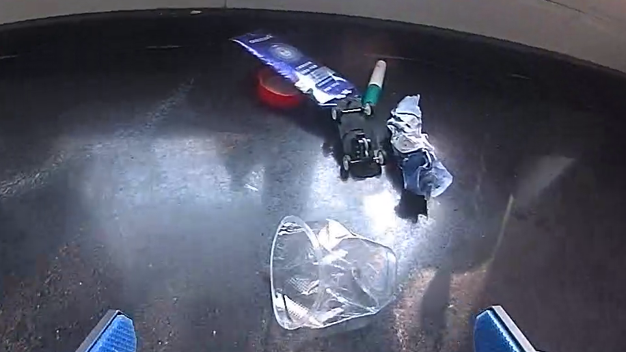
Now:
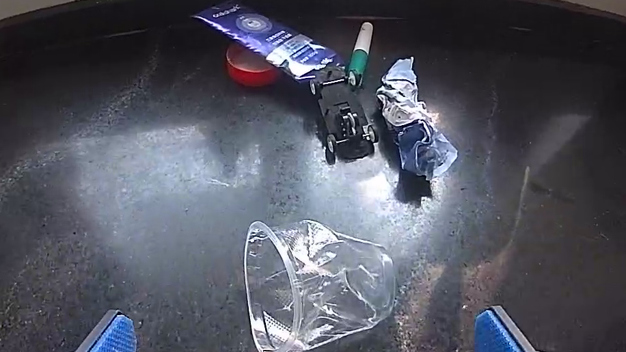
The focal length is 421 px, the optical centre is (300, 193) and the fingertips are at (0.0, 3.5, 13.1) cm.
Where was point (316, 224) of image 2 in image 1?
[336, 223]
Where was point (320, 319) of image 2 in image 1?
[333, 303]
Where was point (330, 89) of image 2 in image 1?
[348, 116]
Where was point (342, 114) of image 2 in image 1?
[358, 138]
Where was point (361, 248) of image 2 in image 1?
[372, 247]
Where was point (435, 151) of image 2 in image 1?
[434, 176]
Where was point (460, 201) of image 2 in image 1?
[452, 220]
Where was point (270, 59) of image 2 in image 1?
[298, 85]
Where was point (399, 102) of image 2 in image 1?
[406, 133]
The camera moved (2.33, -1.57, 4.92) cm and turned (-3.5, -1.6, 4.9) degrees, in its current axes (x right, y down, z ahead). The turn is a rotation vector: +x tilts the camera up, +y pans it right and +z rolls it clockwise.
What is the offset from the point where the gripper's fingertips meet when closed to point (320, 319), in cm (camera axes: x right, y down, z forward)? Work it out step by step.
Match in image 1: (333, 303)
Lens distortion: small
Without the rotation = (333, 303) rotated by (3.5, 1.6, -4.9) degrees = (352, 273)
Disparity in y = 273 - 319 = -46 px
Pixels from centre = 273 - 193 = 80 px
Depth = (focal length * move down - pixels from centre * move ahead) / disparity = (421 * (-1.57) - 80 * 4.92) / (-46) = (-660.97 - 393.6) / (-46) = -1054.57 / (-46) = 22.9 cm
Right of the camera ≈ 1.1 cm
Down from the camera ≈ 7.1 cm
Offset = (right, down, depth) - fingertips = (1.1, 7.1, 22.9) - (0.0, 3.5, 13.1) = (1.1, 3.6, 9.8) cm
Between the fingers? no
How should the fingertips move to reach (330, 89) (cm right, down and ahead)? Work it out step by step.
Match in image 1: (348, 116)
Lens distortion: small
Without the rotation = (348, 116) rotated by (3.5, 1.6, -4.9) degrees = (353, 84)
Disparity in x = 353 - 330 = 23 px
Pixels from centre = 353 - 300 = 53 px
Depth = (focal length * move right - pixels from centre * move ahead) / disparity = (421 * 2.33 - 53 * 4.92) / 23 = (980.93 - 260.76) / 23 = 720.17 / 23 = 31.3 cm
Right of the camera ≈ 2.3 cm
Down from the camera ≈ -8.0 cm
Offset = (right, down, depth) - fingertips = (2.3, -8.0, 31.3) - (0.0, 3.5, 13.1) = (2.3, -11.5, 18.2) cm
Between the fingers? no
